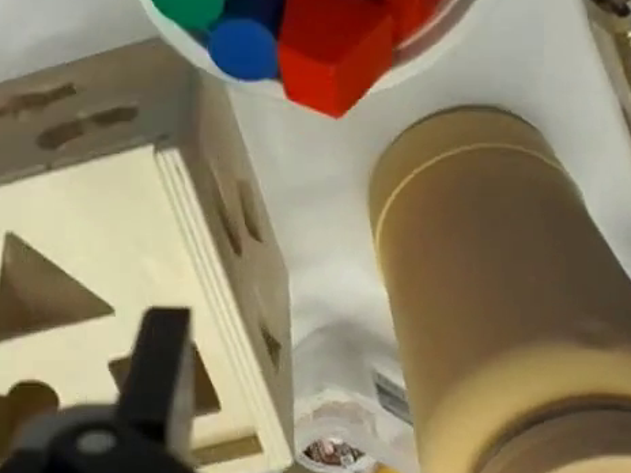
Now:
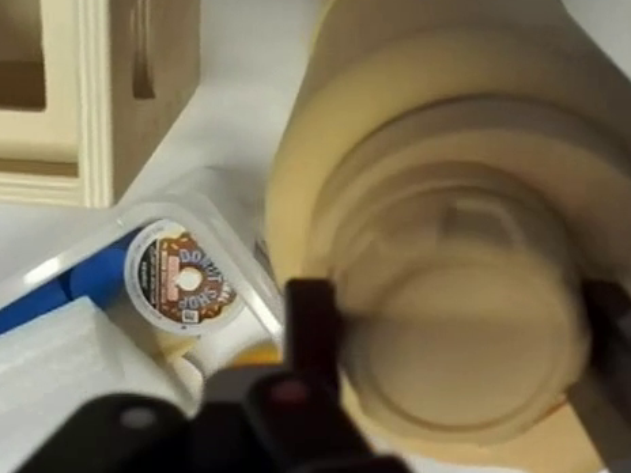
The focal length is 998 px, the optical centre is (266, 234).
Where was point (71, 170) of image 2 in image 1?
[255, 446]
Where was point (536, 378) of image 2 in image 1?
out of view
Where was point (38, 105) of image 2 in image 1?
[215, 408]
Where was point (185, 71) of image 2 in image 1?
[282, 289]
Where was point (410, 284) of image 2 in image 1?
out of view
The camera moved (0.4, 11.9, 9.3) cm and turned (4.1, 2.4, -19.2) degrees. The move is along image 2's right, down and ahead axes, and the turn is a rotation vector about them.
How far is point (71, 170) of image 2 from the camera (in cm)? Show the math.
Same point in image 1: (255, 446)
Lens distortion: small
With the camera's turn undone = (255, 446) rotated by (-4.1, -2.4, 19.2) degrees = (131, 498)
Disparity in y = 498 - 170 = 328 px
Pixels from centre = 498 - 234 = 264 px
Depth = (focal length * move down - pixels from centre * move ahead) / disparity = (998 * 11.9 - 264 * 9.3) / 328 = (11876.2 - 2455.2) / 328 = 9421 / 328 = 28.7 cm
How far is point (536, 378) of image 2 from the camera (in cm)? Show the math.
Same point in image 1: out of view, so can't triangulate
Depth by eye ≈ 16.0 cm
